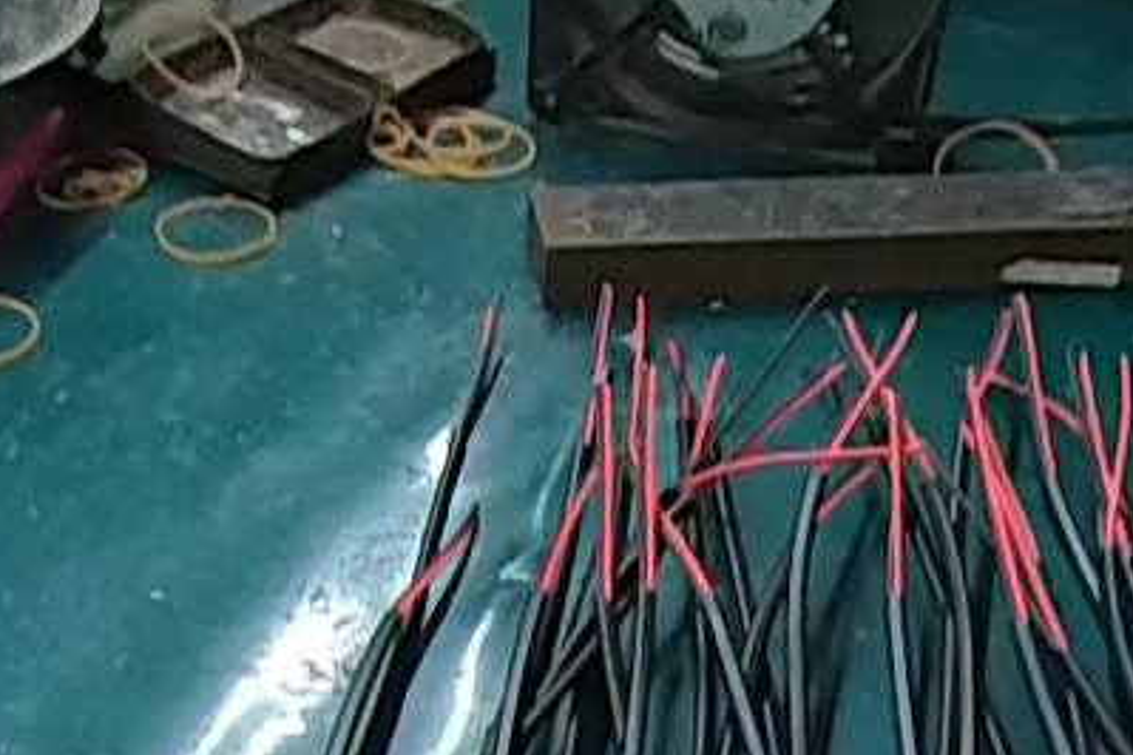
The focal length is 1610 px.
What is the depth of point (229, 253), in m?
0.446
